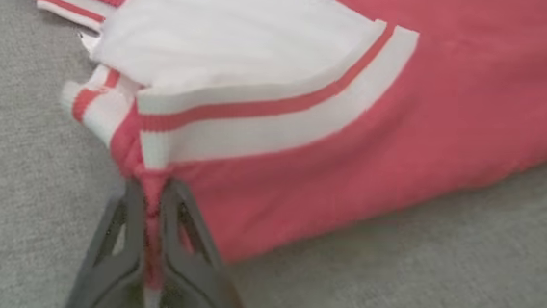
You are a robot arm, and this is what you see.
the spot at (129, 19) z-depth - 6.7 inches
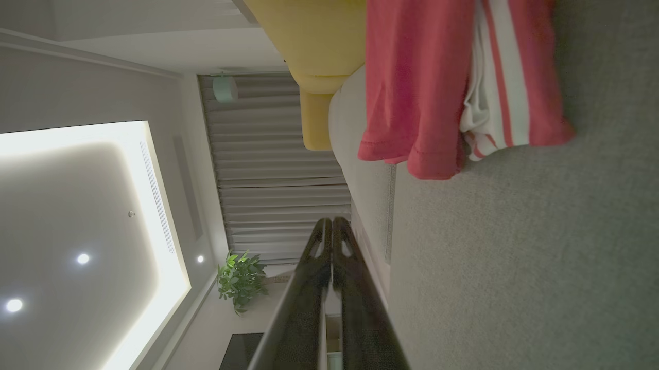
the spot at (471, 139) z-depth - 6.6 inches
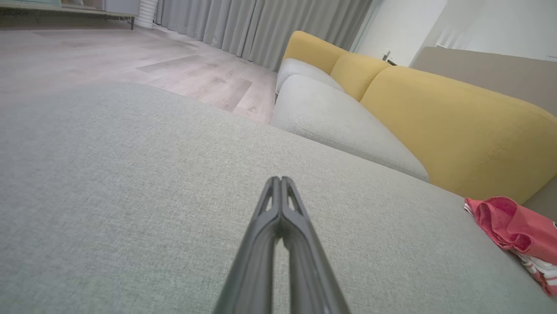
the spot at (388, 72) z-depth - 55.7 inches
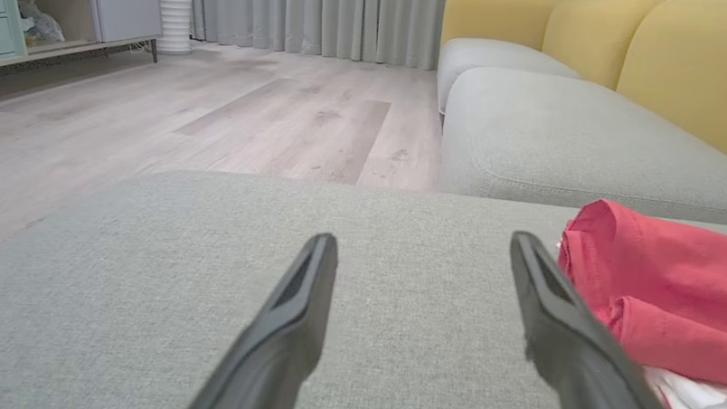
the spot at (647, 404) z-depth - 2.3 inches
